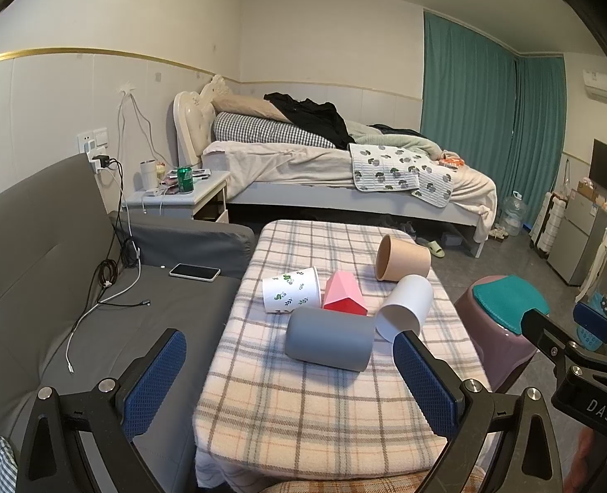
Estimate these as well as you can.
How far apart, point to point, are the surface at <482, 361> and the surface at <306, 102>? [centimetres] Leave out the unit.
178.4

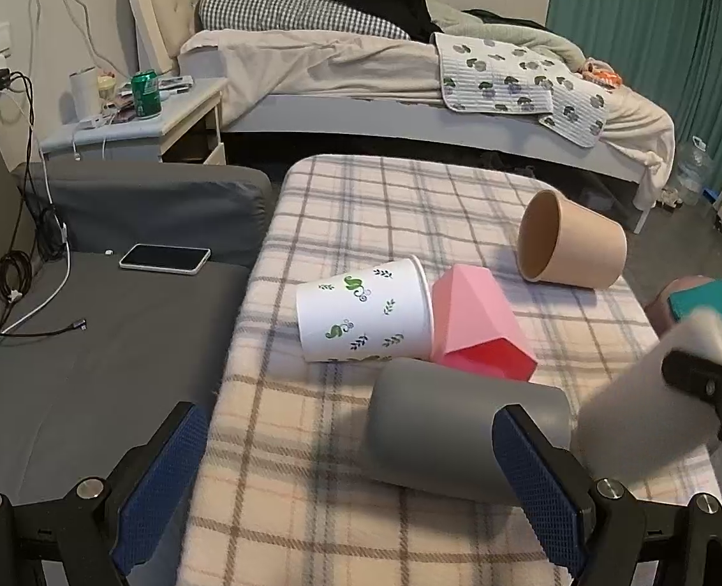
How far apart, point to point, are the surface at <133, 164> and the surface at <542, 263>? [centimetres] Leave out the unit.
68.5

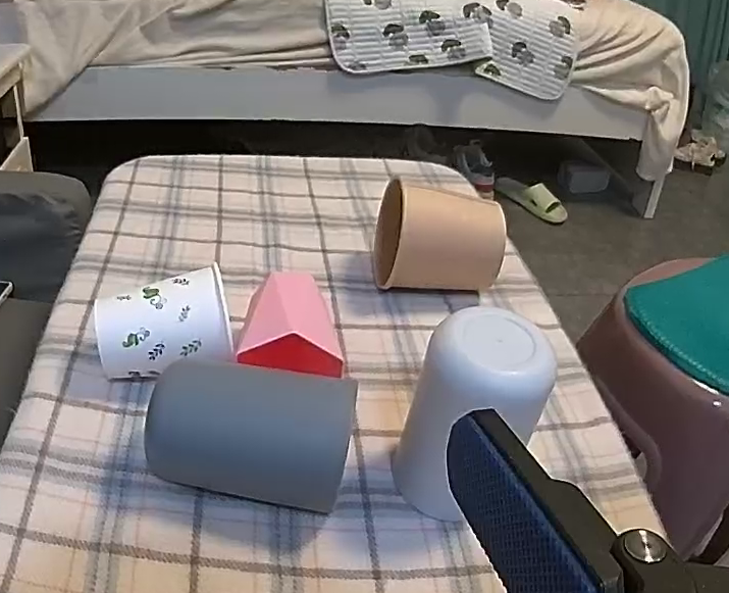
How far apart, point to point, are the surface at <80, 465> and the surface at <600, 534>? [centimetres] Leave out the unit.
31.4

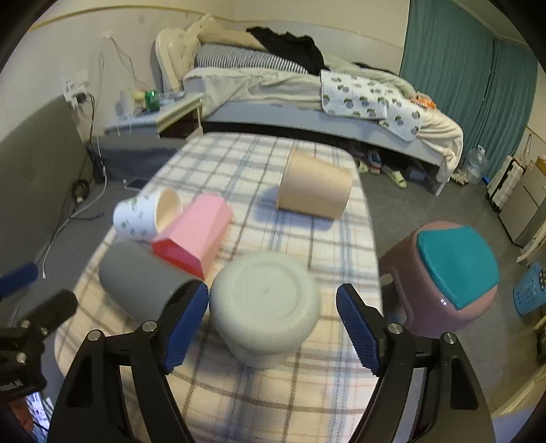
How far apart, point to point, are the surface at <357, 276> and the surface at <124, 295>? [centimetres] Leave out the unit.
25.0

